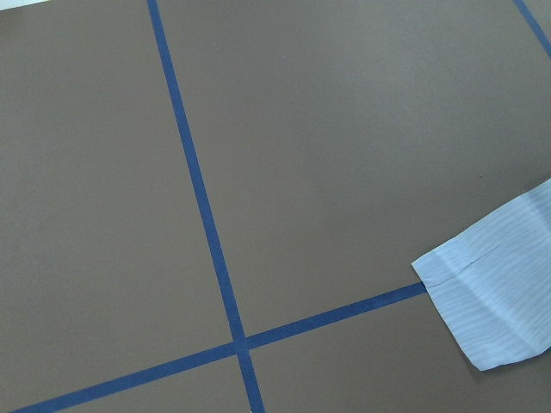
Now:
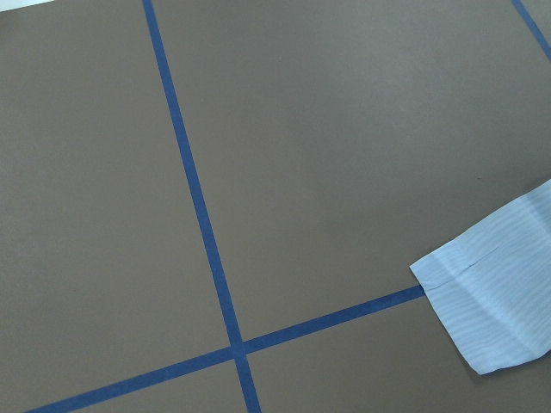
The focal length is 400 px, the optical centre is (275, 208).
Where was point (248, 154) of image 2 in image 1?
[251, 151]
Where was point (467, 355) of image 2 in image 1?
[469, 352]
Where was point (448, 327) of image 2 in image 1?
[449, 323]
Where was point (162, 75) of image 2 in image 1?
[166, 73]
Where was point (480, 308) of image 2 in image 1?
[482, 305]
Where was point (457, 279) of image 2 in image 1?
[458, 276]
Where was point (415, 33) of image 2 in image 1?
[417, 32]
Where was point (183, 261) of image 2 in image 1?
[187, 257]
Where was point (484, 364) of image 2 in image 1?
[485, 360]
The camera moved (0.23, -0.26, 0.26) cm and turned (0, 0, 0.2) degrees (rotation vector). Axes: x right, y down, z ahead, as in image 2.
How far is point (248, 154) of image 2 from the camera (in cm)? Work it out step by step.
In image 1: (251, 151)
Lens distortion: small
Corrected for the turn = (251, 151) rotated by (0, 0, -0.2) degrees = (251, 151)
Parallax in x = 251 - 248 = 3 px, too small to triangulate
Depth by eye: about 37.3 cm
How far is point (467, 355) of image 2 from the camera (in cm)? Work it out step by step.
In image 1: (469, 352)
Lens distortion: small
Corrected for the turn = (469, 352) rotated by (0, 0, -0.2) degrees = (470, 351)
Parallax in y = 351 - 355 = -4 px, too small to triangulate
Depth by eye: about 32.2 cm
